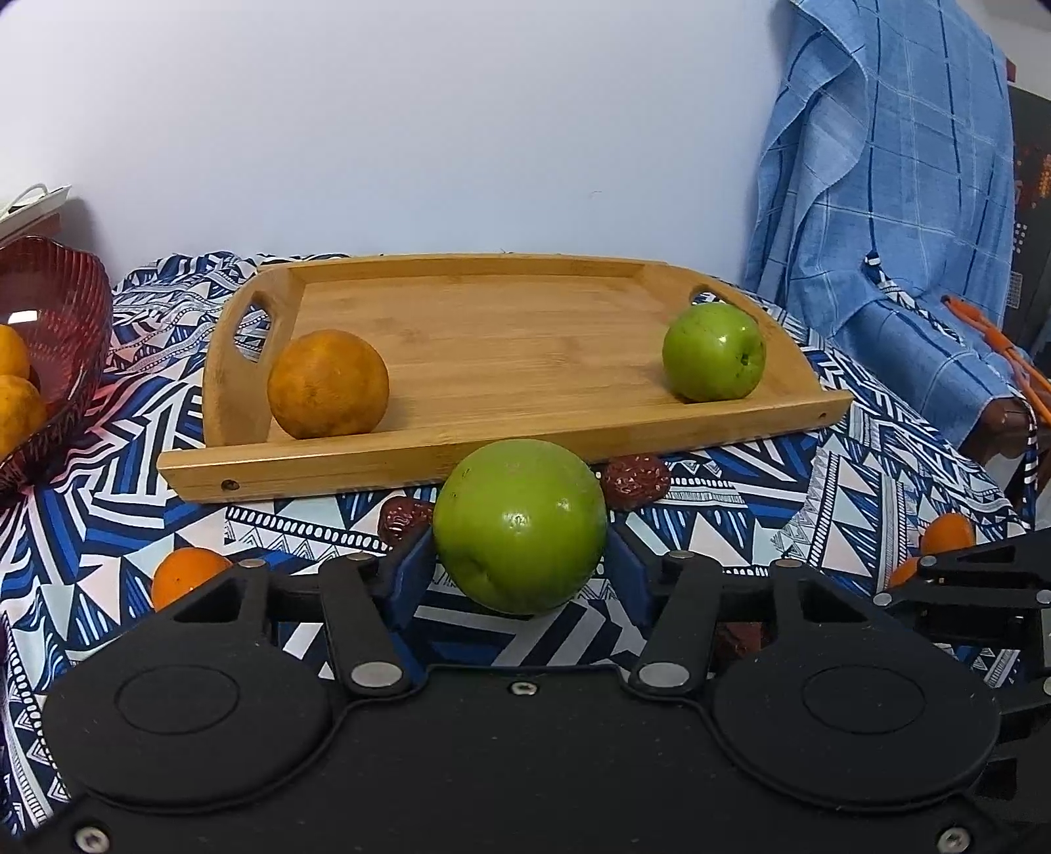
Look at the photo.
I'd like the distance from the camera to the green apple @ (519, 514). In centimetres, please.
12.6
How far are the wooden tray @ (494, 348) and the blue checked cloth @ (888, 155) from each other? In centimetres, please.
68.5
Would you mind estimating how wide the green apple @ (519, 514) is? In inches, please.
1.9
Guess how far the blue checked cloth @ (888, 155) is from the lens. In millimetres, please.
495
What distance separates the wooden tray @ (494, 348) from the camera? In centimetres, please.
29.5
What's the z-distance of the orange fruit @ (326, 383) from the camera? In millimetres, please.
171
